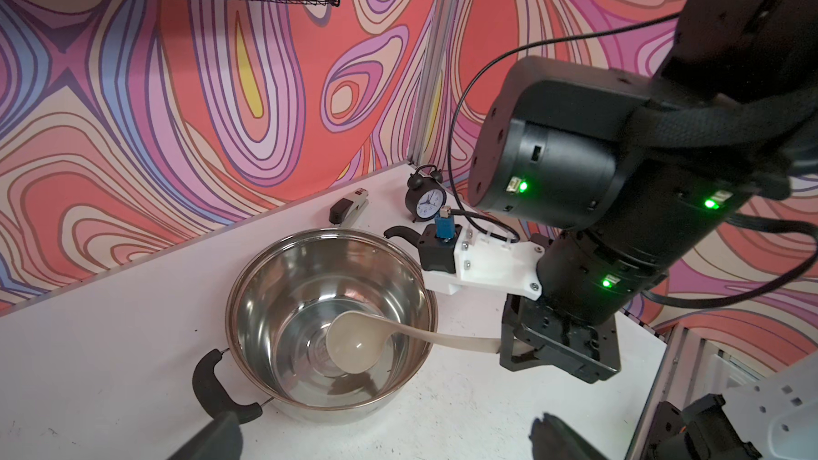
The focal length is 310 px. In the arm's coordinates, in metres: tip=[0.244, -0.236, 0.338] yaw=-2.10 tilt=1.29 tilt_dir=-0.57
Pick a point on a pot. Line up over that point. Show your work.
Pot: pixel (317, 267)
Where the gripper would land: below the image
Error right in the image ~ -0.077 m
Error up in the image ~ 0.310 m
Image right, in the arm's axes = (cos(yaw), sin(yaw)) = (cos(-2.10), sin(-2.10)) = (-0.505, -0.863)
Image up, in the arm's axes = (-sin(yaw), cos(yaw)) = (0.863, -0.505)
Move = error right * image right + error up * image up = -0.077 * (-0.505, -0.863) + 0.310 * (0.863, -0.505) = (0.306, -0.090) m
New position = tip + move = (0.244, -0.236) + (0.306, -0.090) = (0.550, -0.326) m
Distance to move = sqrt(0.306**2 + (-0.090)**2) = 0.319 m
Lined up before the move (within 0.02 m)? 0.319 >= 0.02, so no
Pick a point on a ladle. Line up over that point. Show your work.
Ladle: pixel (358, 343)
Where the gripper would land: below the image
Error right in the image ~ -0.004 m
Error up in the image ~ 0.183 m
Image right, in the arm's axes = (cos(yaw), sin(yaw)) = (cos(-2.10), sin(-2.10)) = (-0.505, -0.863)
Image up, in the arm's axes = (-sin(yaw), cos(yaw)) = (0.863, -0.505)
Move = error right * image right + error up * image up = -0.004 * (-0.505, -0.863) + 0.183 * (0.863, -0.505) = (0.160, -0.089) m
New position = tip + move = (0.244, -0.236) + (0.160, -0.089) = (0.404, -0.325) m
Distance to move = sqrt(0.160**2 + (-0.089)**2) = 0.183 m
Lined up before the move (within 0.02 m)? 0.183 >= 0.02, so no
